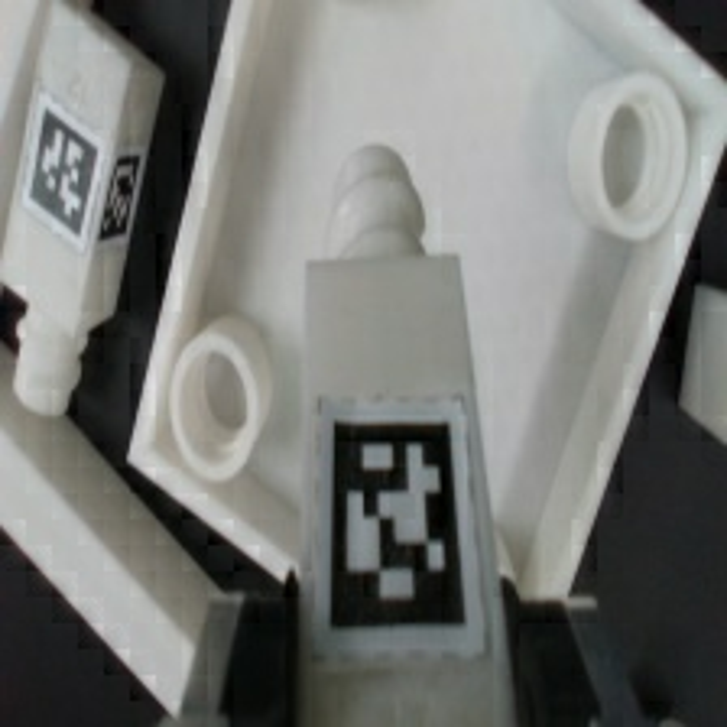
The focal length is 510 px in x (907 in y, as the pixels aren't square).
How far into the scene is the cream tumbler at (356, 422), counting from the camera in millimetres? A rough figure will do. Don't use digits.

Not in this picture

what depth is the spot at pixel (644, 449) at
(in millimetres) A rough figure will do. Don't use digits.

Two hundred twenty-seven millimetres

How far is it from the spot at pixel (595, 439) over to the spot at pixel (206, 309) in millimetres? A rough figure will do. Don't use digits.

One hundred sixty-one millimetres

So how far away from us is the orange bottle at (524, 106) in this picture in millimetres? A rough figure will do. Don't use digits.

Orange bottle not found

